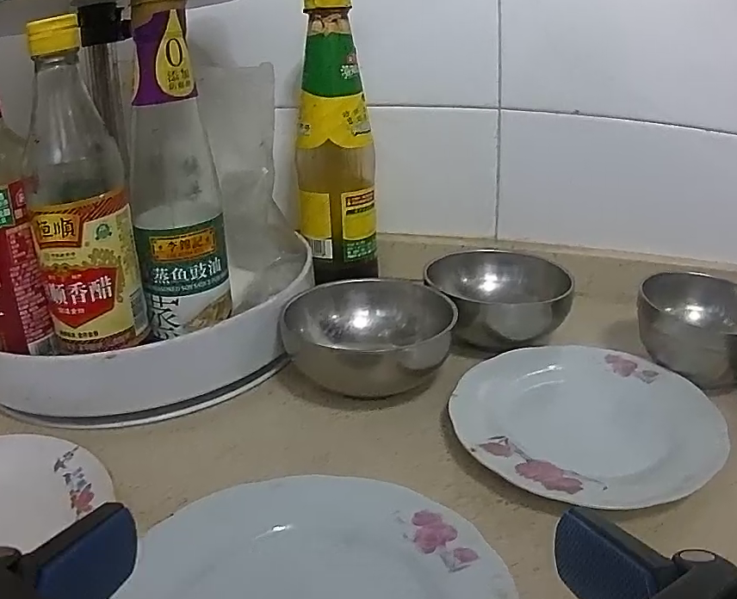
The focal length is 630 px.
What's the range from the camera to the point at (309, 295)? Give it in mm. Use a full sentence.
The camera is separated from the point at (309, 295) by 461 mm.
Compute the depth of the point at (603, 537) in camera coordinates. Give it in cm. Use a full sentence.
The point at (603, 537) is at a depth of 11.1 cm.
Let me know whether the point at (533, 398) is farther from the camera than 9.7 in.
yes
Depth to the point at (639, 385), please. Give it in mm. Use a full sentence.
In camera coordinates, the point at (639, 385) has a depth of 409 mm.
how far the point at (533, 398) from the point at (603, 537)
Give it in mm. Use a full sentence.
In the real scene, the point at (533, 398) and the point at (603, 537) are separated by 302 mm, point to point.
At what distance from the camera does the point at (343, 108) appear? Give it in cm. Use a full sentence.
The point at (343, 108) sits 51.1 cm from the camera.
